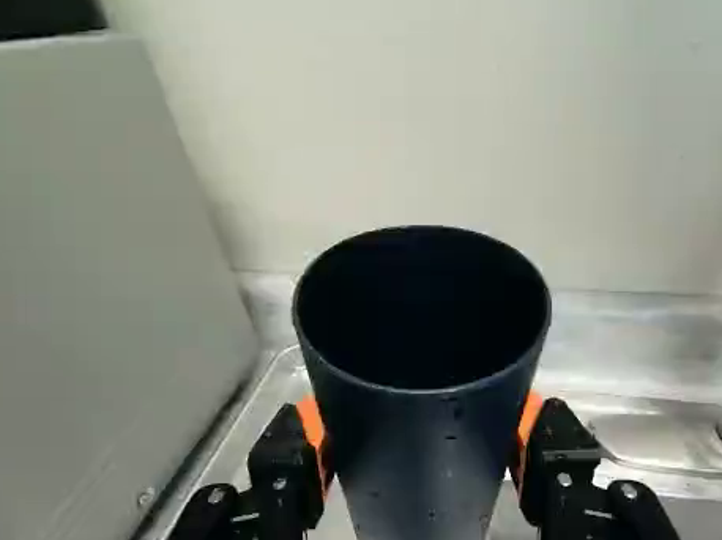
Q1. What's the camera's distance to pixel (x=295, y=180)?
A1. 15.5in

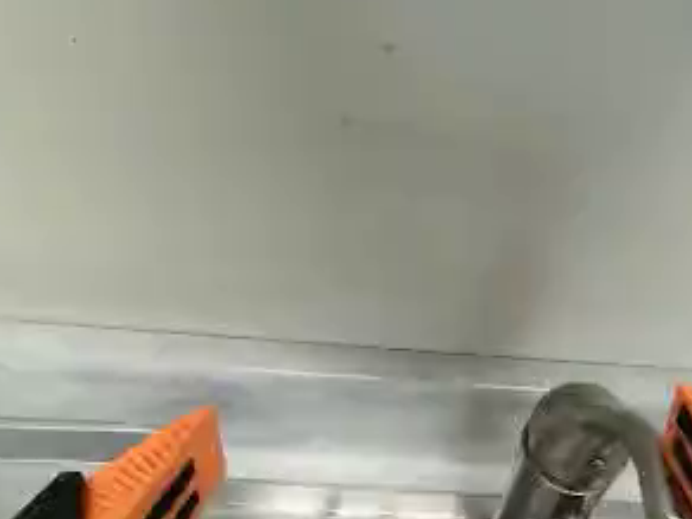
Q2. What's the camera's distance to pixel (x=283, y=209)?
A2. 12.4in

